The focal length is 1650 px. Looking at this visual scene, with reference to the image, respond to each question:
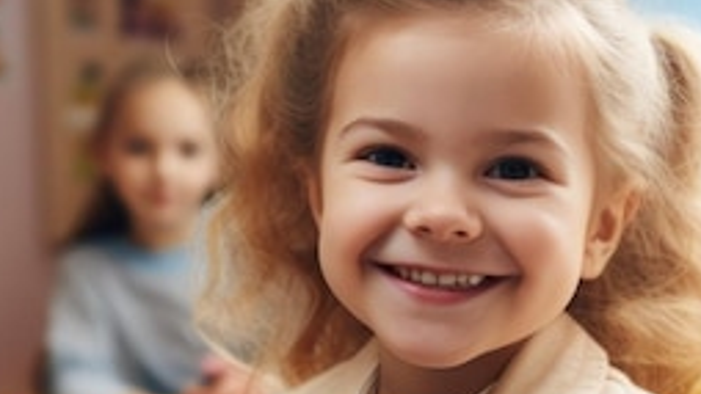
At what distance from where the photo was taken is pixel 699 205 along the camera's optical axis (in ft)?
3.05

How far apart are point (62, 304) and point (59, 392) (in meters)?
0.16

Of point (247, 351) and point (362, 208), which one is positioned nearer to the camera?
point (362, 208)

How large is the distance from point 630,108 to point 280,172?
21 centimetres

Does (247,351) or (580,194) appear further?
(247,351)

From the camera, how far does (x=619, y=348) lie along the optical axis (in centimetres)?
93

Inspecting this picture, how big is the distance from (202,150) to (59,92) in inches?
19.2

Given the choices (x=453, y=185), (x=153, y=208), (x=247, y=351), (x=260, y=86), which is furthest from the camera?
(x=153, y=208)

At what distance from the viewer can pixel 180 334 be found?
2149mm

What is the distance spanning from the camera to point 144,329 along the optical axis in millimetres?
2139

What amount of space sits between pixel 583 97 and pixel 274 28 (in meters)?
0.20

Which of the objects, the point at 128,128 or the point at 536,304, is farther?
the point at 128,128

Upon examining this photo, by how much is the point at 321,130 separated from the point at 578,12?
155 mm

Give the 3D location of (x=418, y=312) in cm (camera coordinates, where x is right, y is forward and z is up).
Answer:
(3, 82, -6)

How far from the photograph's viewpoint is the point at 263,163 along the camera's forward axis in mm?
970

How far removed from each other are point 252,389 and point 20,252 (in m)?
1.47

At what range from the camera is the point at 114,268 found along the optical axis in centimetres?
217

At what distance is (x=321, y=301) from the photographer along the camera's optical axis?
1015 millimetres

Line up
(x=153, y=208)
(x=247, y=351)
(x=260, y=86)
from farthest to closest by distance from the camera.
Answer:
(x=153, y=208) → (x=247, y=351) → (x=260, y=86)

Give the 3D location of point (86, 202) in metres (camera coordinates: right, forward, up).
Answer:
(-0.40, 2.46, -0.01)

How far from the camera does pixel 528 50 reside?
822 mm

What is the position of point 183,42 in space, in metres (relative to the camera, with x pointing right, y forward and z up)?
(-0.27, 2.71, 0.25)

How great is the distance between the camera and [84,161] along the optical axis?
261 cm
